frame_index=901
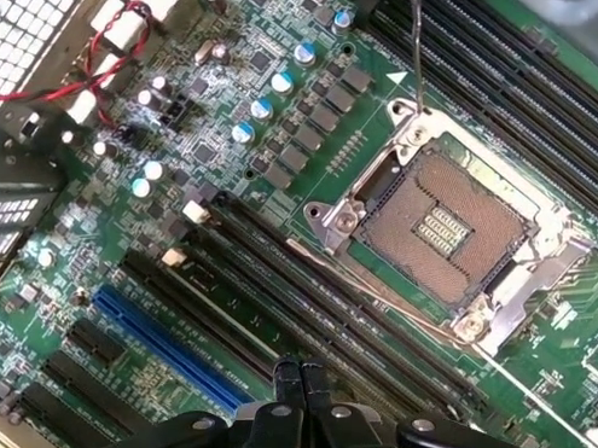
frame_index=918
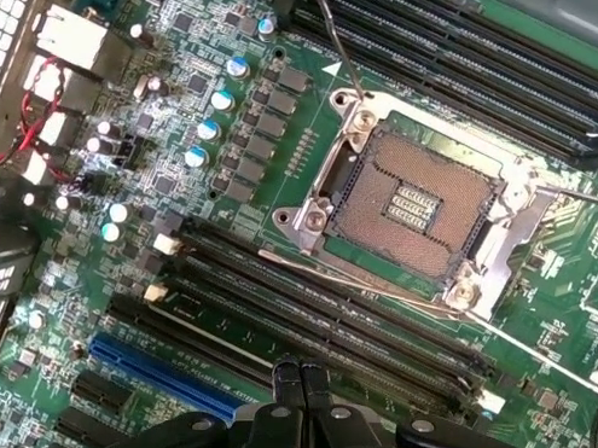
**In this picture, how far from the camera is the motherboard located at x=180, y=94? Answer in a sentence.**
That's 204 mm.

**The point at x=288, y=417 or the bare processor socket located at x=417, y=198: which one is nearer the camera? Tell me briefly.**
The point at x=288, y=417.

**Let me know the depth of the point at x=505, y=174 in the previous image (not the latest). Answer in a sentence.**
I'd say 204 mm.

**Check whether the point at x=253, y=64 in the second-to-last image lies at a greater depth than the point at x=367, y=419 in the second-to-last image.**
yes

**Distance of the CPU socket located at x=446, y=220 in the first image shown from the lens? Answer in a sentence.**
It's about 207 mm away.

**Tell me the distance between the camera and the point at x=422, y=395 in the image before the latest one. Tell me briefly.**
About 211 mm.

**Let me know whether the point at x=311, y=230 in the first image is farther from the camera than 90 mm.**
yes

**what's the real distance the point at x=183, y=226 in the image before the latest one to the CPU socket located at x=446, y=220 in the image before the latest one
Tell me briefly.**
Roughly 110 mm in a straight line.

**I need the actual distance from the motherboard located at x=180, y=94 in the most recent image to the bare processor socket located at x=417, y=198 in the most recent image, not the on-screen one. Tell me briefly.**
Approximately 111 mm.

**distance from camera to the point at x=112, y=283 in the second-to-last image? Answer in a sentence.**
It's roughly 211 mm from the lens.

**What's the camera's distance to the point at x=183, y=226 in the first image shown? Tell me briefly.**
Maybe 190 mm.

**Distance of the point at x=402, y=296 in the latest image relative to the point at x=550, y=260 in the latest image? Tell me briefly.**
Estimated: 64 mm.

